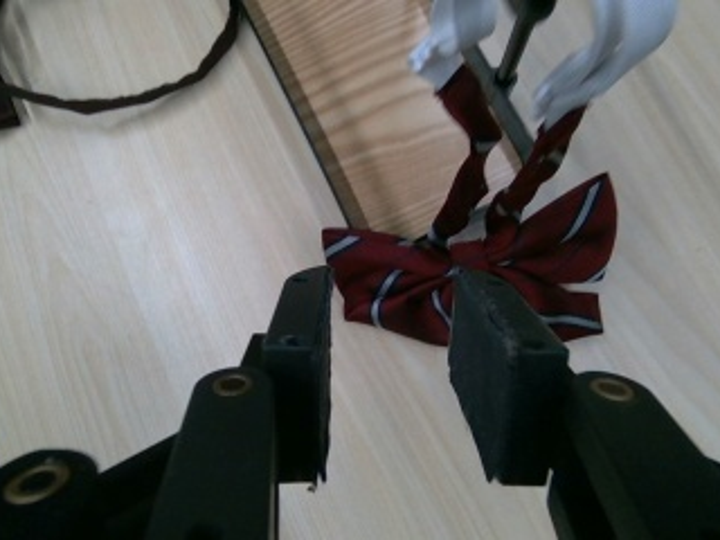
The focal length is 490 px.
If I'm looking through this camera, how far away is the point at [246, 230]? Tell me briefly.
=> Depth: 269 mm.
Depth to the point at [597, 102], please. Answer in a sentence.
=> The depth is 271 mm.
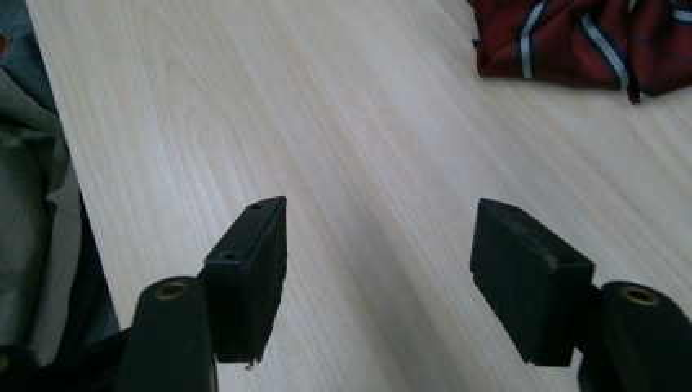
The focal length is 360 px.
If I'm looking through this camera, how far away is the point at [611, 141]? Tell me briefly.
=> Depth: 162 mm.
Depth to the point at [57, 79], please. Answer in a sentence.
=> The depth is 205 mm.
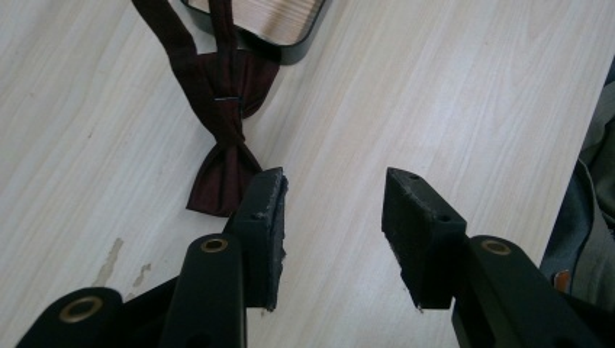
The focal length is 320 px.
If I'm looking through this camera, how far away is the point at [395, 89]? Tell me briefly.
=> Depth: 244 mm.
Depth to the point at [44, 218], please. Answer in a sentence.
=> The depth is 221 mm.
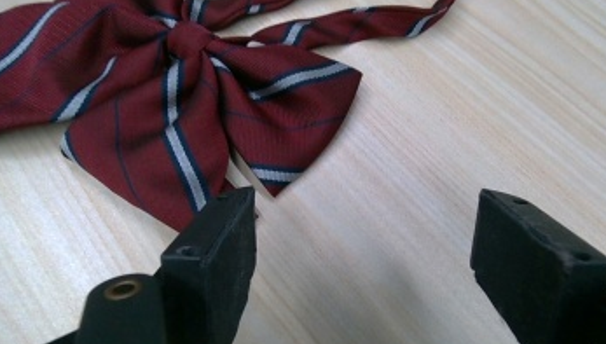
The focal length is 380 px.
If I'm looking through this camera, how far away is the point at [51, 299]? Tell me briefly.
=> Depth: 125 mm.
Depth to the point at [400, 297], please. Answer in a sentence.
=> The depth is 124 mm.
